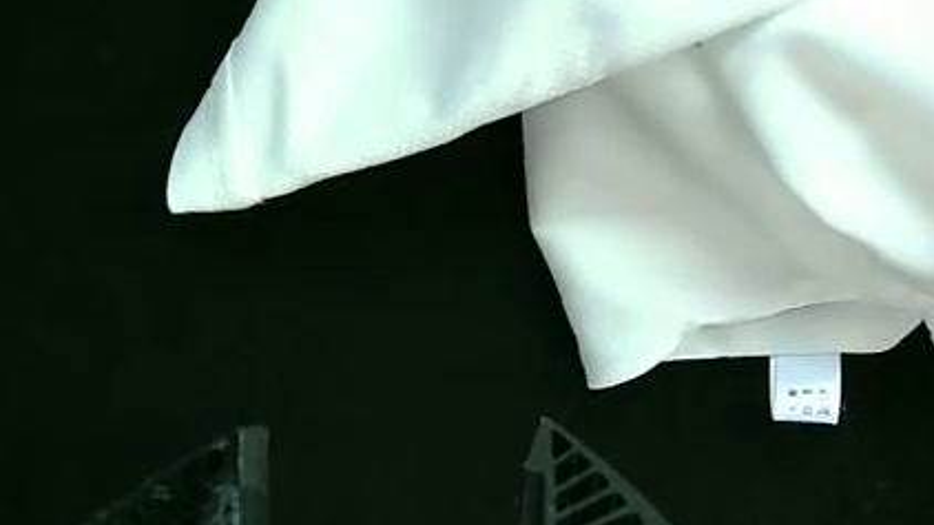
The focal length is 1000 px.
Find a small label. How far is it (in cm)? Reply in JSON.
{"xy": [802, 390], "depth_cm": 24.7}
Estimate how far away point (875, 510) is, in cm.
26.4
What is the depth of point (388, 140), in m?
0.197
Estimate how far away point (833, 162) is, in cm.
19.0
